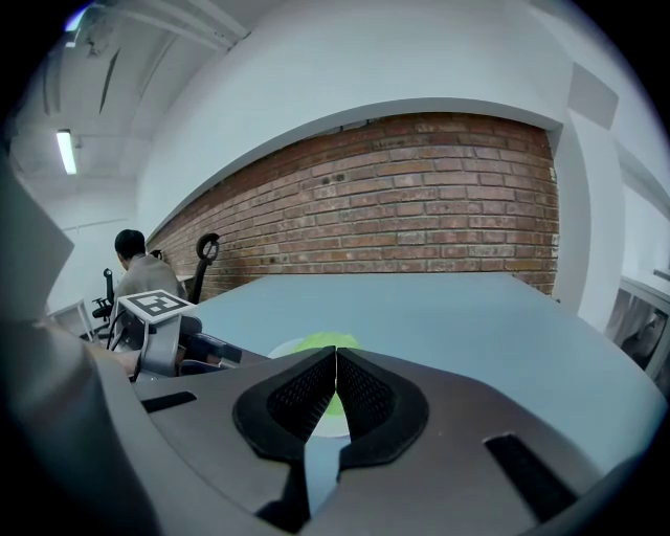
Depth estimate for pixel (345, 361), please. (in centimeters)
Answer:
9.1 cm
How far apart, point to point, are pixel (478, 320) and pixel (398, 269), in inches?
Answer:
15.7 in
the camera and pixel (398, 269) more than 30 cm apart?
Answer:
Yes
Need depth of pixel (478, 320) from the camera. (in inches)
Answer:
10.2 in
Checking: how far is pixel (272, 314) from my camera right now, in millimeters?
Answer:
415 mm
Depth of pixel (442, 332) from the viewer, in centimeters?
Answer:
26.1 cm
